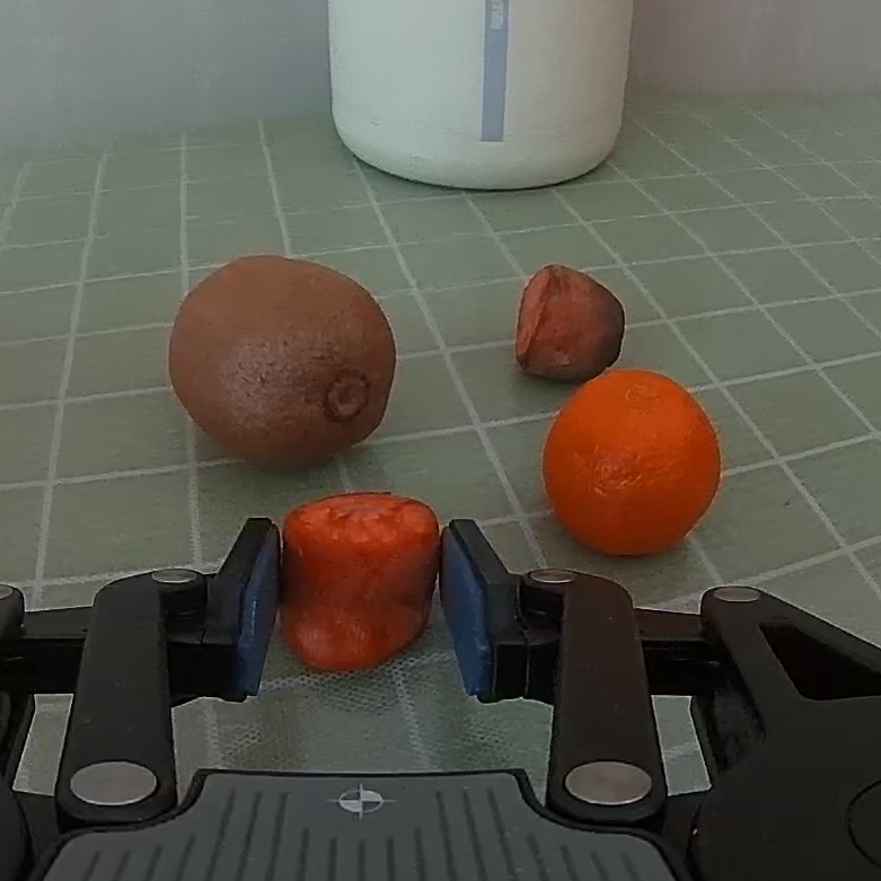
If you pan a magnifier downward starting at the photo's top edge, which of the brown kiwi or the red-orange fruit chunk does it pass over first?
The brown kiwi

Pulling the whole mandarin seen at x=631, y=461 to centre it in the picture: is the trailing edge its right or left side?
Right

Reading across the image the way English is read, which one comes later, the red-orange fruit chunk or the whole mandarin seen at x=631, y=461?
The whole mandarin

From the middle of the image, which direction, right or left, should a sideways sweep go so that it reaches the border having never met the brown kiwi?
Right

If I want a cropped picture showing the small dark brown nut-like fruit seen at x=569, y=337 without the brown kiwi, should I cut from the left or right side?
Left

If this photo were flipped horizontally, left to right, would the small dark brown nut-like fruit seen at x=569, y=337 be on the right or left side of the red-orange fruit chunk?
Left

